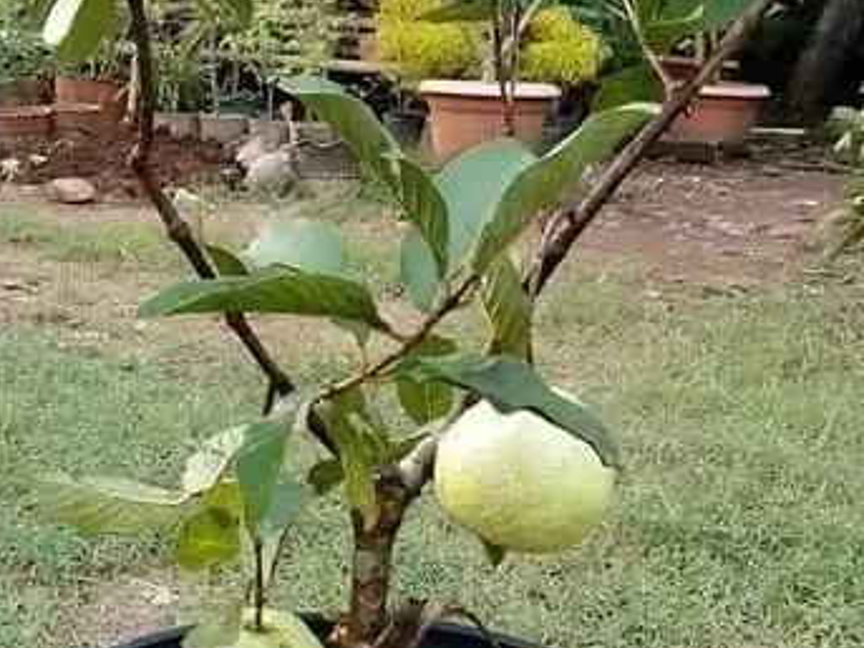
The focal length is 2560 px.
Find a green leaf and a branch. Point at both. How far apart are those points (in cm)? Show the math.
Green leaf: pixel (268, 296), depth ≈ 115.1 cm
Branch: pixel (162, 195), depth ≈ 124.2 cm
Gap in the image plane ≈ 7.6 cm
Depth gap = 124.2 - 115.1 = 9.1 cm
Straight-line distance = √(gap in the image plane² + depth gap²) = √(7.6² + 9.1²) = 11.9 cm
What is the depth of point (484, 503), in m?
1.287
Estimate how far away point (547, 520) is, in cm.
128.8
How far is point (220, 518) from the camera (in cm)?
124.5
